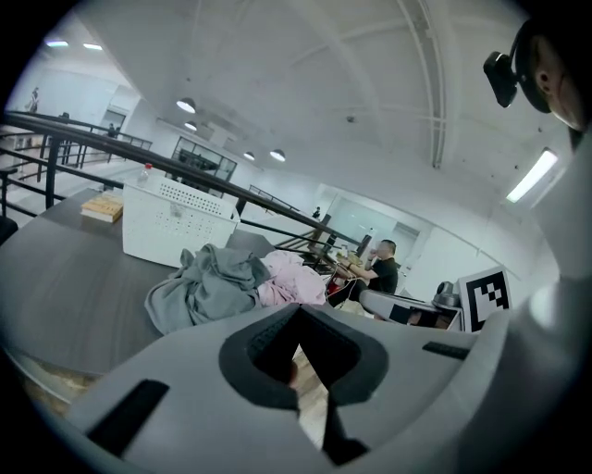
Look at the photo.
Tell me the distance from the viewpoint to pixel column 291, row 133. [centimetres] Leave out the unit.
387.3

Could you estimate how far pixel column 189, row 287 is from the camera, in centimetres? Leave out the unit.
24.0

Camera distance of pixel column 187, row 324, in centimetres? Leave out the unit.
18.8

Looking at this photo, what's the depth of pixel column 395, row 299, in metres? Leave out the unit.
0.140

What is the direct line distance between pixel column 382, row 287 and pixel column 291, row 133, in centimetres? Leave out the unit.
471.6

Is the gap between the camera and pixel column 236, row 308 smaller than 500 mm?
Yes.

